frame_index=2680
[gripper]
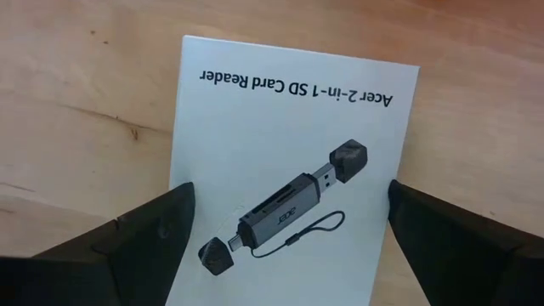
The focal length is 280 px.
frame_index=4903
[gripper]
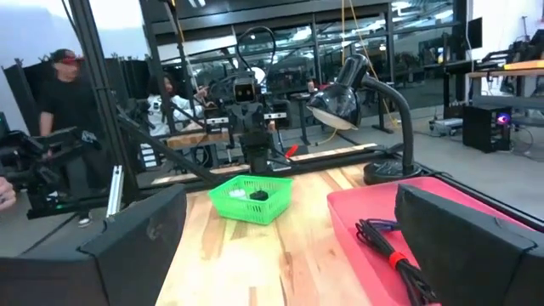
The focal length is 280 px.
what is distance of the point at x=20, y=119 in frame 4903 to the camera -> Somewhere near 116.8 inches.
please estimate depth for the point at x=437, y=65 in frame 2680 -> Around 4.5 inches.
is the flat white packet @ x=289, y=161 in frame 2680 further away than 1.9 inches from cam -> yes
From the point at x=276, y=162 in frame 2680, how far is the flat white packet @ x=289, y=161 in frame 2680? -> About 0.2 inches, straight-line.
